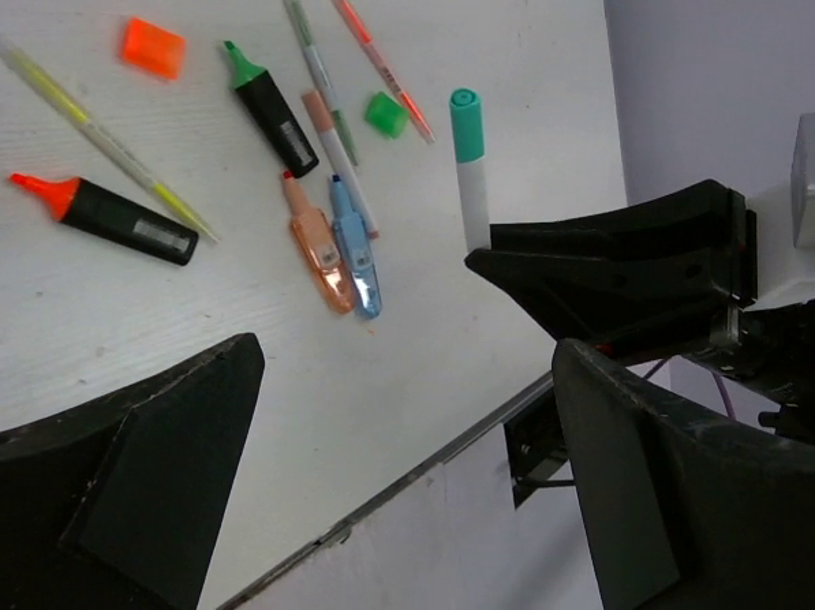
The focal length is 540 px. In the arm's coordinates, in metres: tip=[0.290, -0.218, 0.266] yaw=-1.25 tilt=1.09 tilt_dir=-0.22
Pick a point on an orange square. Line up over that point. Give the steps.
Orange square: pixel (150, 47)
Spot straight below the gripper: (135, 308)
Gap right in the picture ≈ 0.004 m
Gap up in the picture ≈ 0.156 m
Picture right, in the arm's axes = (cos(yaw), sin(yaw)) = (cos(-1.25), sin(-1.25)) = (0.315, -0.949)
Picture up, in the arm's axes = (-sin(yaw), cos(yaw)) = (0.949, 0.315)
Move = gap right × picture right + gap up × picture up = 0.004 × (0.315, -0.949) + 0.156 × (0.949, 0.315) = (0.149, 0.045) m
New position = tip + move = (0.290, -0.218) + (0.149, 0.045) = (0.439, -0.173) m
Length of the move = √(0.149² + 0.045²) = 0.156 m
Lined up to begin with (within 0.02 m)? 0.156 ≥ 0.02, so no
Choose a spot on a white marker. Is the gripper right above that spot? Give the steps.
White marker: pixel (320, 118)
Spot straight below the gripper: (135, 308)
Gap right in the picture ≈ 0.124 m
Gap up in the picture ≈ 0.138 m
Picture right, in the arm's axes = (cos(yaw), sin(yaw)) = (cos(-1.25), sin(-1.25)) = (0.315, -0.949)
Picture up, in the arm's axes = (-sin(yaw), cos(yaw)) = (0.949, 0.315)
Move = gap right × picture right + gap up × picture up = 0.124 × (0.315, -0.949) + 0.138 × (0.949, 0.315) = (0.170, -0.074) m
New position = tip + move = (0.290, -0.218) + (0.170, -0.074) = (0.460, -0.292) m
Length of the move = √(0.170² + (-0.074)²) = 0.185 m
Lined up (within 0.02 m)? 0.185 ≥ 0.02, so no
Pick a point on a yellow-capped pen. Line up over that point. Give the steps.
Yellow-capped pen: pixel (96, 131)
Spot straight below the gripper: (135, 308)
Gap right in the picture ≈ -0.023 m
Gap up in the picture ≈ 0.102 m
Picture right, in the arm's axes = (cos(yaw), sin(yaw)) = (cos(-1.25), sin(-1.25)) = (0.315, -0.949)
Picture up, in the arm's axes = (-sin(yaw), cos(yaw)) = (0.949, 0.315)
Move = gap right × picture right + gap up × picture up = -0.023 × (0.315, -0.949) + 0.102 × (0.949, 0.315) = (0.090, 0.054) m
New position = tip + move = (0.290, -0.218) + (0.090, 0.054) = (0.380, -0.164) m
Length of the move = √(0.090² + 0.054²) = 0.105 m
Lined up to begin with (within 0.02 m)? 0.105 ≥ 0.02, so no
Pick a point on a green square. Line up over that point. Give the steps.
Green square: pixel (384, 115)
Spot straight below the gripper: (135, 308)
Gap right in the picture ≈ 0.181 m
Gap up in the picture ≈ 0.151 m
Picture right, in the arm's axes = (cos(yaw), sin(yaw)) = (cos(-1.25), sin(-1.25)) = (0.315, -0.949)
Picture up, in the arm's axes = (-sin(yaw), cos(yaw)) = (0.949, 0.315)
Move = gap right × picture right + gap up × picture up = 0.181 × (0.315, -0.949) + 0.151 × (0.949, 0.315) = (0.200, -0.124) m
New position = tip + move = (0.290, -0.218) + (0.200, -0.124) = (0.490, -0.342) m
Length of the move = √(0.200² + (-0.124)²) = 0.235 m
Lined up to begin with (within 0.02 m)? 0.235 ≥ 0.02, so no
